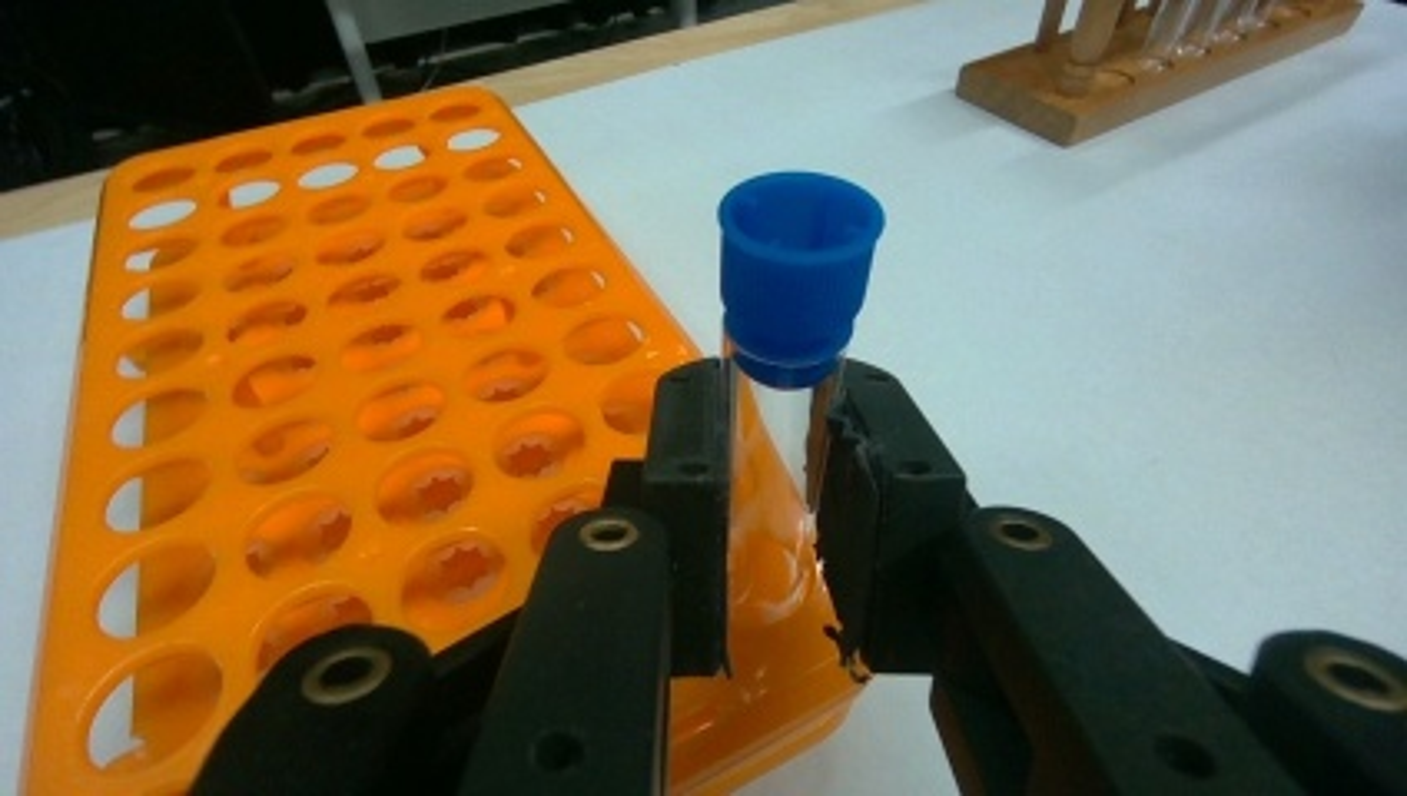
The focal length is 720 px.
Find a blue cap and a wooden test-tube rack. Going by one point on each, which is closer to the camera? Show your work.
Blue cap: at (804, 220), depth ≈ 7.1 cm
Wooden test-tube rack: at (1066, 91), depth ≈ 31.8 cm
Compare the depths: 7.1 < 31.8
Closer: blue cap
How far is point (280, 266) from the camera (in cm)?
18.9
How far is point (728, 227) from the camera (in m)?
0.068
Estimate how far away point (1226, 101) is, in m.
0.346
